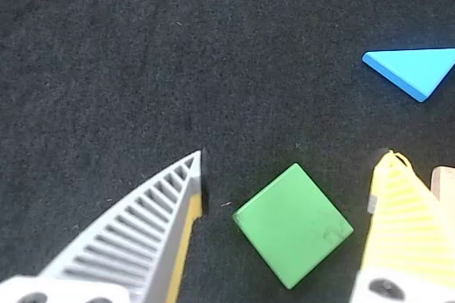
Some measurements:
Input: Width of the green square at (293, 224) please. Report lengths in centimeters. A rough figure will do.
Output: It measures about 4 centimeters.
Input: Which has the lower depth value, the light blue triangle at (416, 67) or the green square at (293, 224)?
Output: Going with the green square.
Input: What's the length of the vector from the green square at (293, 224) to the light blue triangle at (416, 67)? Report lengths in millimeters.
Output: Roughly 93 millimeters.
